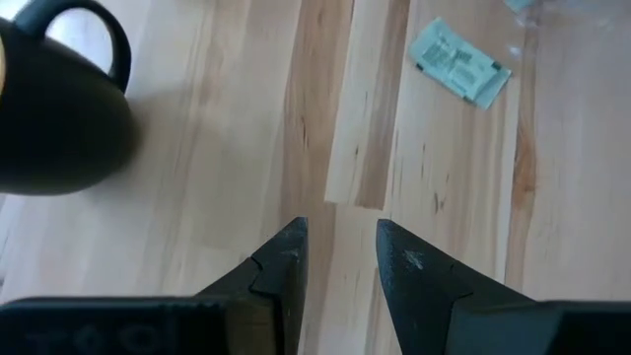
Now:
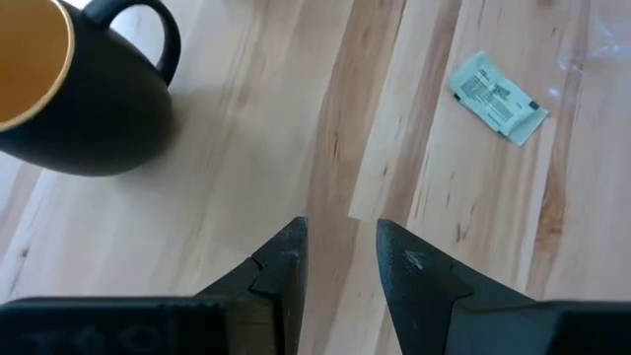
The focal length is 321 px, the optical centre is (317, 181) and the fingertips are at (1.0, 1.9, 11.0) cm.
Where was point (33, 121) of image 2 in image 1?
out of view
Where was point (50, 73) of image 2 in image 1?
out of view
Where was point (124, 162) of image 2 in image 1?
[87, 175]
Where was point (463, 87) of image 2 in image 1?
[425, 56]
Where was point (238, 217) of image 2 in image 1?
[214, 216]
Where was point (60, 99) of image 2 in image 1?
[0, 118]
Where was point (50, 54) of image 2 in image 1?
out of view
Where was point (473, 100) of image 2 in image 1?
[436, 68]
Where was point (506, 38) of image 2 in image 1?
[462, 2]
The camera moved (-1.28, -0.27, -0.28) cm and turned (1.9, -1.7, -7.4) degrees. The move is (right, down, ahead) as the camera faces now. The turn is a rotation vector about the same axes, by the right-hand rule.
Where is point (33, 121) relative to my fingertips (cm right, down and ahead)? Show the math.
In image 1: out of view, so can't triangulate
Depth: about 16.2 cm
Right of the camera: about -14.6 cm
Down from the camera: about -3.0 cm
From the fingertips = (right, down, depth) - fingertips = (-14.6, -3.0, 16.2) - (1.0, 1.9, 11.0) = (-15.6, -4.9, 5.2) cm
If I closed now, would that point be between the fingertips? no
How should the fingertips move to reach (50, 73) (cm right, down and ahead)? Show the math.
In image 1: out of view, so can't triangulate
Depth: about 21.9 cm
Right of the camera: about -18.5 cm
Down from the camera: about -7.5 cm
From the fingertips = (right, down, depth) - fingertips = (-18.5, -7.5, 21.9) - (1.0, 1.9, 11.0) = (-19.5, -9.4, 10.9) cm
If I closed now, would that point be between the fingertips? no
